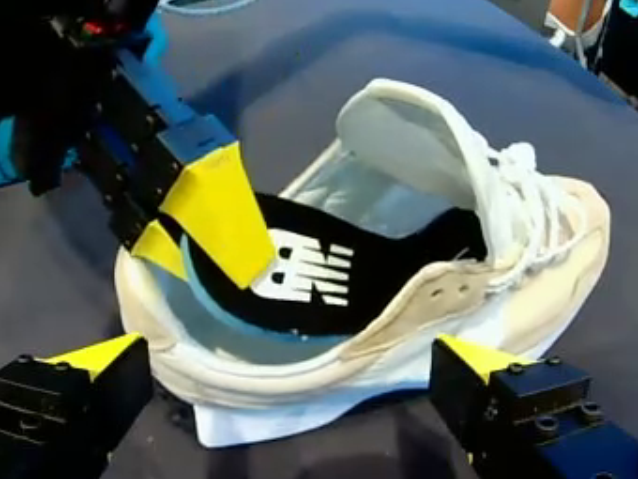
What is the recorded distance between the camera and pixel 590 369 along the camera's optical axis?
0.196m

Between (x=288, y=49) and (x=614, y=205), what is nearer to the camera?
(x=614, y=205)

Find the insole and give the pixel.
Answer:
(306,275)

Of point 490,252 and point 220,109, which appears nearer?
point 490,252

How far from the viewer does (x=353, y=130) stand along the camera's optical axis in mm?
158

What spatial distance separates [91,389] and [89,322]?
222 millimetres

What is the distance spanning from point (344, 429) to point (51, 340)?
0.216m

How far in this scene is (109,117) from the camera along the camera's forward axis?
112 millimetres

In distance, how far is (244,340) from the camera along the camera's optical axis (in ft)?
0.497

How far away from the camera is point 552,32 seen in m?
1.273

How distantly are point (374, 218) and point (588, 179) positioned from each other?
0.247 meters

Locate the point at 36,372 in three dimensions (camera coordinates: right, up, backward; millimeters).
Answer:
(-56, -29, -62)

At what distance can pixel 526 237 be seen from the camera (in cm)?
15.2

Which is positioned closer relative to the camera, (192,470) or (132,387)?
(132,387)

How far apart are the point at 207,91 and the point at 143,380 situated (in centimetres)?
44.6

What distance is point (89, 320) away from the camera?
25.4 cm

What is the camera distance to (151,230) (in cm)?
11.6

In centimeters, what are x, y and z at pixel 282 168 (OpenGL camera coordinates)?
(-3.2, 6.3, -34.8)
